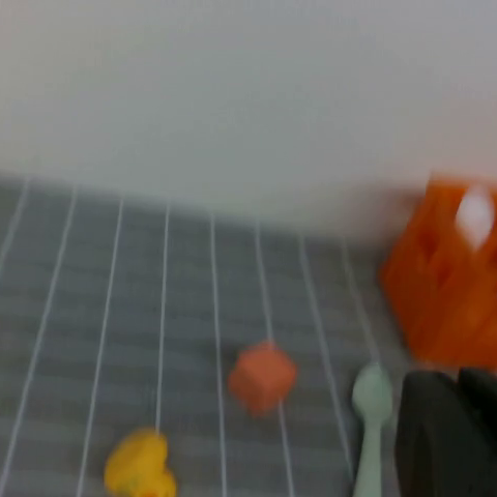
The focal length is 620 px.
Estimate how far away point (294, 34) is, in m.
0.589
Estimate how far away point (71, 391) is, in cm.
48.7
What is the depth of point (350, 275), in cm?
69.1
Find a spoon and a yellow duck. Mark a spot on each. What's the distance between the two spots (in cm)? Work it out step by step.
Spoon: pixel (372, 388), depth: about 56.0 cm
Yellow duck: pixel (138, 471), depth: about 40.2 cm
Offset across the image: about 19.2 cm
Depth offset = 56.0 - 40.2 = 15.8 cm
Distance = sqrt(offset across the image^2 + depth offset^2) = sqrt(19.2^2 + 15.8^2) = 24.9 cm
